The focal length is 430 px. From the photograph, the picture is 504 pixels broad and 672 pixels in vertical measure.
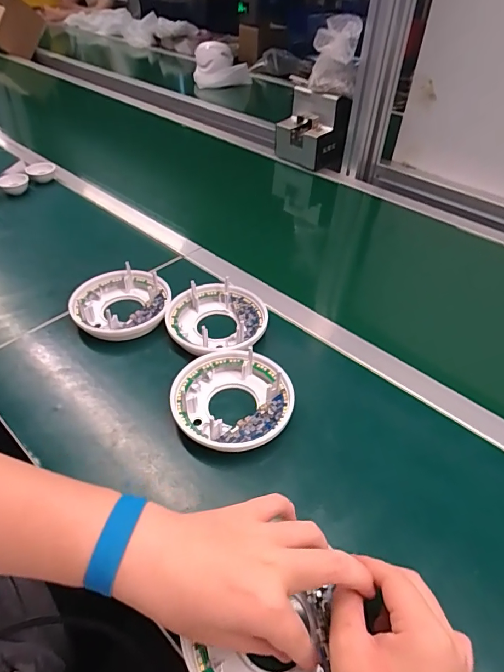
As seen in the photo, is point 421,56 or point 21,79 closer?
point 421,56

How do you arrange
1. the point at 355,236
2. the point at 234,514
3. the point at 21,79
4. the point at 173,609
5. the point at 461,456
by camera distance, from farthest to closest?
the point at 21,79
the point at 355,236
the point at 461,456
the point at 234,514
the point at 173,609

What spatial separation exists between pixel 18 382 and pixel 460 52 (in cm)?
95.7

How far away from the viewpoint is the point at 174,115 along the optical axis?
1162 mm

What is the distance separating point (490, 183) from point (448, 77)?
0.227 metres

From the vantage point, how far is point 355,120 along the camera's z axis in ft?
2.883

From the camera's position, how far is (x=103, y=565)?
0.902 feet

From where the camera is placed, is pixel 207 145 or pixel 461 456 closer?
pixel 461 456

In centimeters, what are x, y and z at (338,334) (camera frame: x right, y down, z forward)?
(11.5, -0.2, 57.1)

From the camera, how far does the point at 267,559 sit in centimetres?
29.1

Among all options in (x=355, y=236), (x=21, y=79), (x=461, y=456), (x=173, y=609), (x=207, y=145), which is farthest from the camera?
(x=21, y=79)

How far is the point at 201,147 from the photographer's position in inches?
46.85

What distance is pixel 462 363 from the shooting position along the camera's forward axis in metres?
1.104

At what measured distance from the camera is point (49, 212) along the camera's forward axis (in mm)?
790

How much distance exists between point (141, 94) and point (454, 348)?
1.150 metres

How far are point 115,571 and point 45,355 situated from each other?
0.335m

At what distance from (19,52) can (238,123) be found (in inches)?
40.37

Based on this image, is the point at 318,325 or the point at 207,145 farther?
the point at 207,145

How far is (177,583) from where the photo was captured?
267 millimetres

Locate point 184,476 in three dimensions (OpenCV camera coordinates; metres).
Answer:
(-0.067, 0.138, 0.424)

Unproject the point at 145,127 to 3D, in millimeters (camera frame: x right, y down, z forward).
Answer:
(-313, -615, 1270)

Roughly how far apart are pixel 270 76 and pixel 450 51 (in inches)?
30.02

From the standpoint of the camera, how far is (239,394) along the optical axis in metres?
0.495
